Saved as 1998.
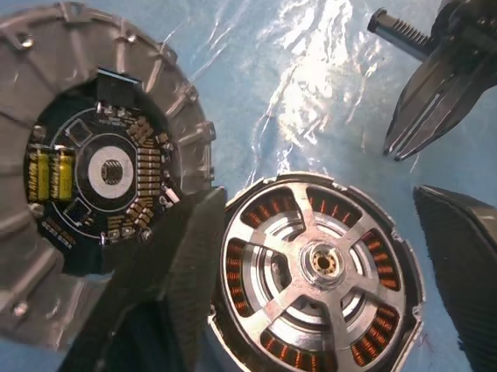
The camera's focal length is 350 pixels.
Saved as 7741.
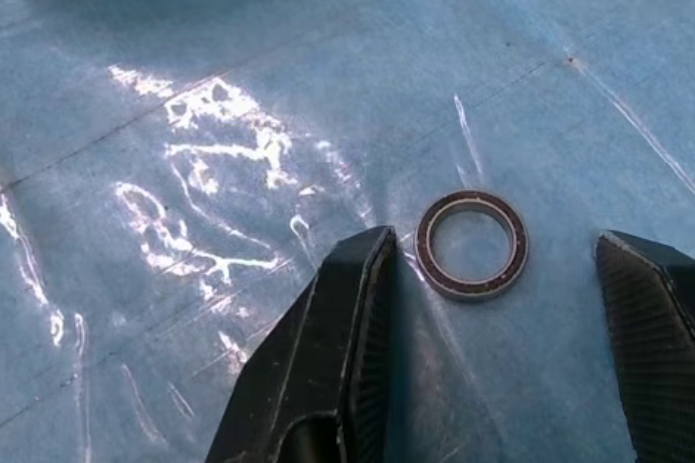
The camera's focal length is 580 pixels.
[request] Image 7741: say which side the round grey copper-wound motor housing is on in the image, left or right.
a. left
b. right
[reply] b
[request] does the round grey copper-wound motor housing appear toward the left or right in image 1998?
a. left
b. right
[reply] a
